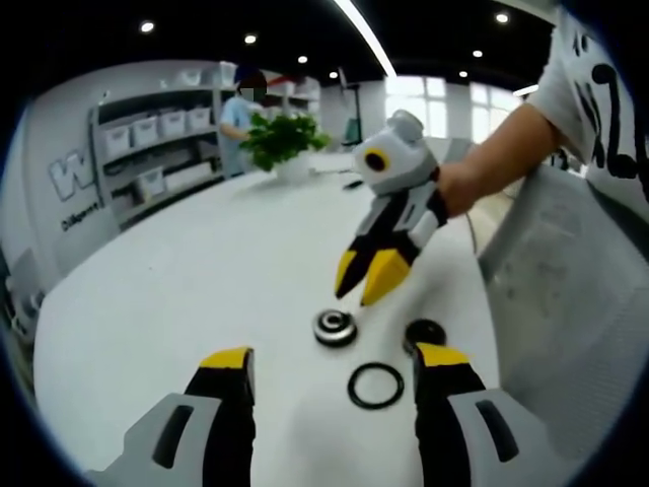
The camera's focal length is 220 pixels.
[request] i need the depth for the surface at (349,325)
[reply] About 7.7 inches
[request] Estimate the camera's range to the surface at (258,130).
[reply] About 28.6 inches
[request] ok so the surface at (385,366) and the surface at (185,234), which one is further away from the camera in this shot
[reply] The surface at (185,234)
